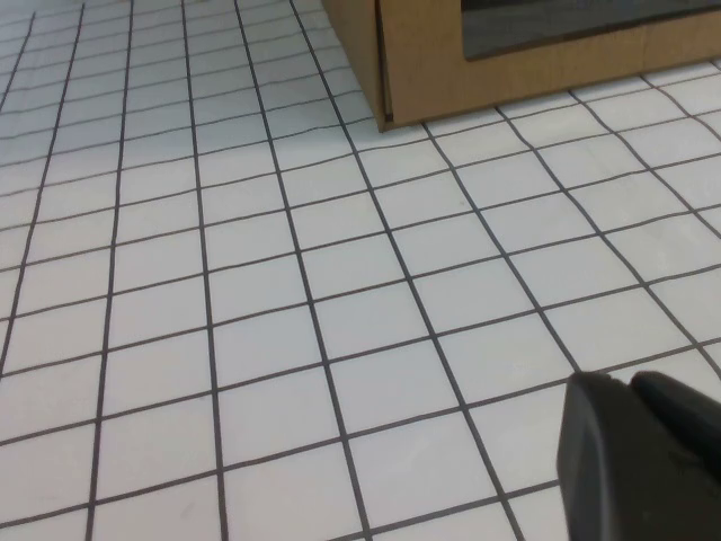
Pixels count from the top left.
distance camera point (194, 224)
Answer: 37.3 cm from the camera.
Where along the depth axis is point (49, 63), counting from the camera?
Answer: That's 55.8 cm.
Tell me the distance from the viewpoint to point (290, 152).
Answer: It's roughly 41.8 cm from the lens.
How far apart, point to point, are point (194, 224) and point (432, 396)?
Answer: Around 17.4 cm.
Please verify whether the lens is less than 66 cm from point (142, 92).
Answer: Yes.
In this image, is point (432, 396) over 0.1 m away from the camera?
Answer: Yes.
